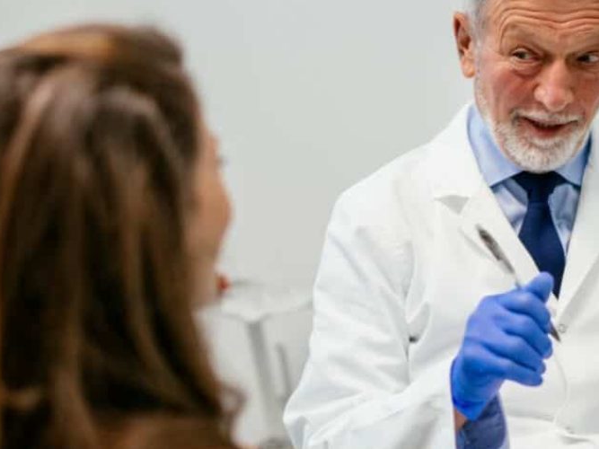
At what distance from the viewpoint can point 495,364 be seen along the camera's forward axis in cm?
139

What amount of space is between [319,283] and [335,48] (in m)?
0.98

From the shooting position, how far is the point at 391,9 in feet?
8.19

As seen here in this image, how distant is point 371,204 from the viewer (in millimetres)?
1640

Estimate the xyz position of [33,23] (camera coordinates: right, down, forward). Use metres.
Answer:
(-0.53, -0.40, 2.63)

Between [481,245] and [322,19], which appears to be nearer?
[481,245]

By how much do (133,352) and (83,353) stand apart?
0.10 feet

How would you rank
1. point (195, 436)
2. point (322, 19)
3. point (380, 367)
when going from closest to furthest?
point (195, 436)
point (380, 367)
point (322, 19)

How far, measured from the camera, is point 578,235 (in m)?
1.63

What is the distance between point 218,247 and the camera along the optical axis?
85 cm

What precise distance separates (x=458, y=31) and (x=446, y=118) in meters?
0.76

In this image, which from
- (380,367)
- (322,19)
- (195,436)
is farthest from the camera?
(322,19)

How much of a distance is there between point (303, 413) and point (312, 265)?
3.36 ft

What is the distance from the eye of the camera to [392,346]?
158cm

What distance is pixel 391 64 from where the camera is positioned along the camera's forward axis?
2.52m

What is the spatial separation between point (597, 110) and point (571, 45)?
110 millimetres

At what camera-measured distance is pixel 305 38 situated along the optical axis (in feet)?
8.36

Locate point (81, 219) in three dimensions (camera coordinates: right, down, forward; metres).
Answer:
(-0.12, 0.00, 0.73)

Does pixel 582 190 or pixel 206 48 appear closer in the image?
pixel 582 190

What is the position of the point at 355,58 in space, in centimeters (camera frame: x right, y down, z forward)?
(11, -32, 253)

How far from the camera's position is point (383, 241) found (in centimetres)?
161

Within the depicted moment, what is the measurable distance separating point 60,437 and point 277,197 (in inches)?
73.7

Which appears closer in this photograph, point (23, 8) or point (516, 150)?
point (516, 150)
